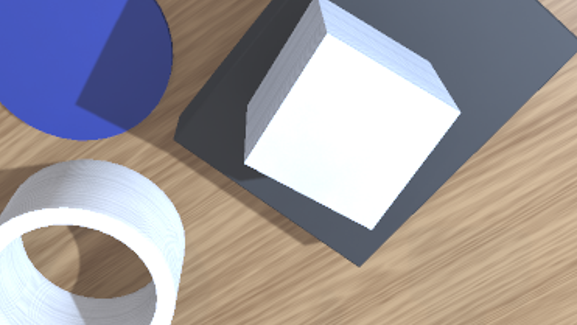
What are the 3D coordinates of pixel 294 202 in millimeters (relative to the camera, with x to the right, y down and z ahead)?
(3, 19, 340)

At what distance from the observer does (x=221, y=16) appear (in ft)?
1.08

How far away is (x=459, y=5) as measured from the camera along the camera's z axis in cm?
30.1

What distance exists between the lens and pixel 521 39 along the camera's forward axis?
0.31m

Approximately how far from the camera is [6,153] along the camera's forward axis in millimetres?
357

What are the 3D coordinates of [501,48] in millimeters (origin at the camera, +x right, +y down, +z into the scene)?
(90, -48, 310)

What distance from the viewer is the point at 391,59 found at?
269mm

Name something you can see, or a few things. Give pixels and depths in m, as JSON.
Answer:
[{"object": "coaster", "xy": [73, 44], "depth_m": 0.330}, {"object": "block", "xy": [346, 114], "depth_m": 0.260}, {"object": "box", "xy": [414, 6], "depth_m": 0.301}]

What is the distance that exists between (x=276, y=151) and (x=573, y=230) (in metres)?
0.20

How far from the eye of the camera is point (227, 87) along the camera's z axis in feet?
1.03

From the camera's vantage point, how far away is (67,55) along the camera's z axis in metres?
0.33

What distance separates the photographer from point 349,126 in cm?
26.2
